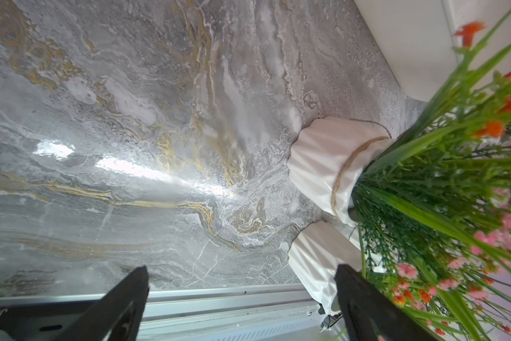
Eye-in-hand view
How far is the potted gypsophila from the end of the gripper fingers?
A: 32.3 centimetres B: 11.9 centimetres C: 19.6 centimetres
B
